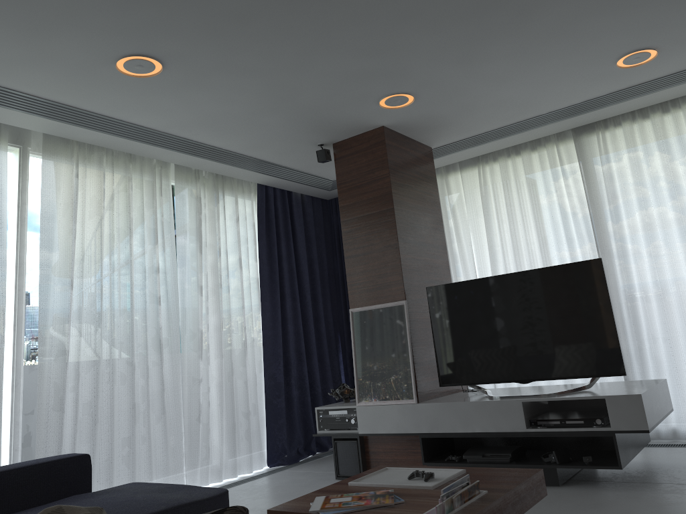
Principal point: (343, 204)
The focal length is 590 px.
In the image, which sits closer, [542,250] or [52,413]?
[52,413]

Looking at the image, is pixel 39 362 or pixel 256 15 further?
pixel 39 362

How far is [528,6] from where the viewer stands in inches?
123

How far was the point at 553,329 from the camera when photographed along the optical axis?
3.75 metres

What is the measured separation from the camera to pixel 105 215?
4.39m

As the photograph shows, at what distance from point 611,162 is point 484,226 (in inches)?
49.2

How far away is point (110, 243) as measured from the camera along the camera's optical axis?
171 inches

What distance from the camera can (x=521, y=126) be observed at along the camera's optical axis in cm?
491

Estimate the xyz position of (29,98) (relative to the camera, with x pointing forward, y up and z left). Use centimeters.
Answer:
(354, 64, 187)

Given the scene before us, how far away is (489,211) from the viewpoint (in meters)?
5.52

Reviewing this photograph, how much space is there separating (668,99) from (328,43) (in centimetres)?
297

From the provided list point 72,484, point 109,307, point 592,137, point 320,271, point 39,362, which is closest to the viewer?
point 72,484

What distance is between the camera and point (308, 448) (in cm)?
548

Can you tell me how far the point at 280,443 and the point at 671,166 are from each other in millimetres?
3987

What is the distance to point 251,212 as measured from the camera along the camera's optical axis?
559 centimetres

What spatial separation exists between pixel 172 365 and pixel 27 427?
1.04 metres

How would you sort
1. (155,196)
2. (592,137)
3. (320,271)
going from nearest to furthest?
(155,196) → (592,137) → (320,271)

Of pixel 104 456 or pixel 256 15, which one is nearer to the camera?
pixel 256 15

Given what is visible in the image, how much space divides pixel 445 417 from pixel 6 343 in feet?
9.37

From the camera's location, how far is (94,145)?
443cm

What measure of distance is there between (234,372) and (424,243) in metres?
1.97

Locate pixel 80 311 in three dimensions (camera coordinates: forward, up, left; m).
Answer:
(4.02, -0.73, 1.78)

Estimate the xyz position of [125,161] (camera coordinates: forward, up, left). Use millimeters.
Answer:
(4569, 329, 1679)
